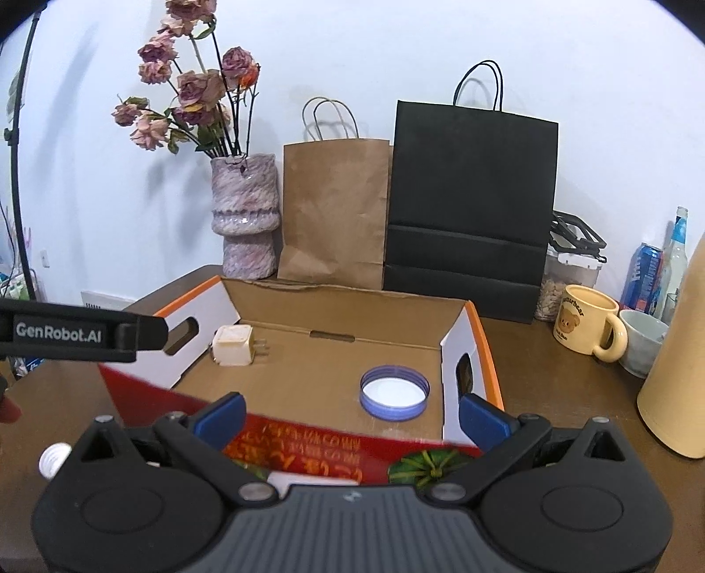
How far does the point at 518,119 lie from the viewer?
37.3 centimetres

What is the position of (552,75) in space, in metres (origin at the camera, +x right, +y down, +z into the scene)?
(0.363, -0.444, 0.388)

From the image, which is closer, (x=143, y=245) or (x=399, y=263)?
(x=399, y=263)

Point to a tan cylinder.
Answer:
(674, 353)

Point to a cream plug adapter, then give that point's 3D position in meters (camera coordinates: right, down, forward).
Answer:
[232,346], at (-0.134, 0.031, 0.344)

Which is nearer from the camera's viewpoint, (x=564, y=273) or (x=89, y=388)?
(x=89, y=388)

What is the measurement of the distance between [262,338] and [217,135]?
1.241 ft

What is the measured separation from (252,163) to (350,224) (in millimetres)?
207

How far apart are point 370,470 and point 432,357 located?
0.214m

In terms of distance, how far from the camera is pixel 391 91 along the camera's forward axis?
0.490 metres

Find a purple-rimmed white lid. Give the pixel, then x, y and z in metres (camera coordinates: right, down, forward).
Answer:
[393,392], at (0.039, 0.074, 0.320)

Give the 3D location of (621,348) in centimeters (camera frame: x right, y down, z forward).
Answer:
(36.1, 4.0, 33.1)

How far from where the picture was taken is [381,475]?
198 millimetres

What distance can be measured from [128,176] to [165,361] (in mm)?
757

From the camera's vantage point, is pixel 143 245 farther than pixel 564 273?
Yes

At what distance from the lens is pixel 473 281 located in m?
0.488

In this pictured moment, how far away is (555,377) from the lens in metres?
0.351

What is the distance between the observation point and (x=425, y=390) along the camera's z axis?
319mm

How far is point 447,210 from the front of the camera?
461 mm

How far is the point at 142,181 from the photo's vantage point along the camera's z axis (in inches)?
27.77
